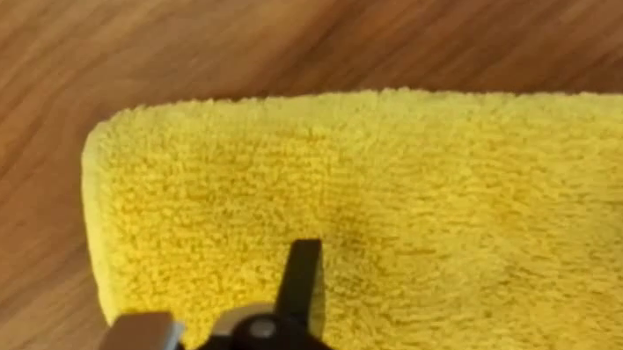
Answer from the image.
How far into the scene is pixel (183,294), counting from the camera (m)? The depth is 0.18 metres.
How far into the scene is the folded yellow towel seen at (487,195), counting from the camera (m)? The depth is 0.16 metres.
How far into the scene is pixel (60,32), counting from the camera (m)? The depth is 0.18 metres.
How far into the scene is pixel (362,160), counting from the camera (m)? The depth is 0.16 metres.
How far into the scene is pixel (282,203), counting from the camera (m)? The depth is 0.17 metres.
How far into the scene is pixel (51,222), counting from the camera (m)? The depth is 0.20 metres.
